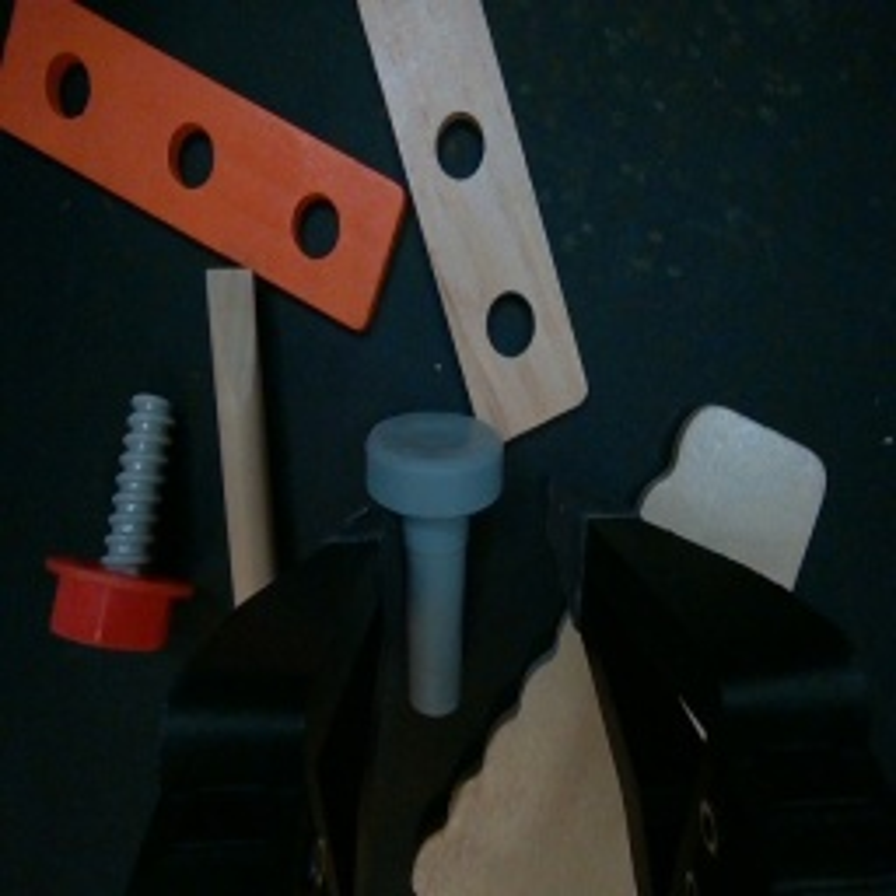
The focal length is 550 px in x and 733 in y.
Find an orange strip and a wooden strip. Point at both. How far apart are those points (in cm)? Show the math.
Orange strip: pixel (131, 127), depth ≈ 14.8 cm
Wooden strip: pixel (435, 68), depth ≈ 14.2 cm
Difference across the image ≈ 8.3 cm
Depth difference = 14.8 - 14.2 = 0.6 cm
Distance = √(difference across the image² + depth difference²) = √(8.3² + 0.6²) = 8.3 cm
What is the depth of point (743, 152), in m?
0.14
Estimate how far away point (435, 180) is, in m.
0.14
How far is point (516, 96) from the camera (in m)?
0.14
